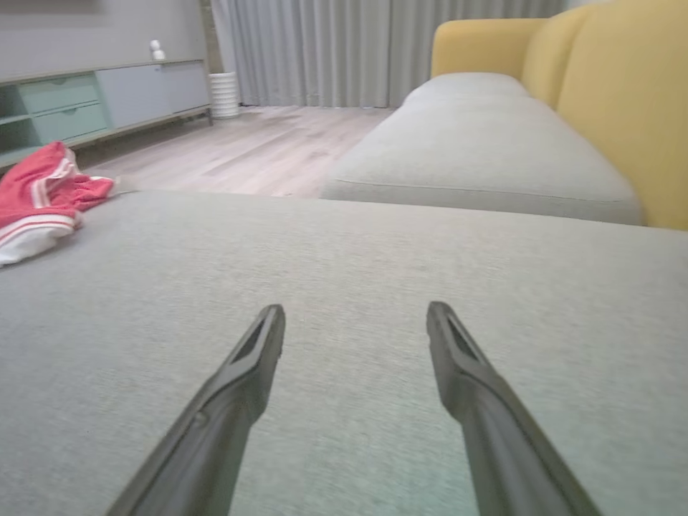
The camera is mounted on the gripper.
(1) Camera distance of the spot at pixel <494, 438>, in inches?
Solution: approx. 2.6 inches
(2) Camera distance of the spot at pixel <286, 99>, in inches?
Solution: approx. 157.8 inches
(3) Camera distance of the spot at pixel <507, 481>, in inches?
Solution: approx. 2.3 inches
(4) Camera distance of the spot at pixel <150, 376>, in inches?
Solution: approx. 8.2 inches
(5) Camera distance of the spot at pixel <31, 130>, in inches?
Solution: approx. 72.4 inches
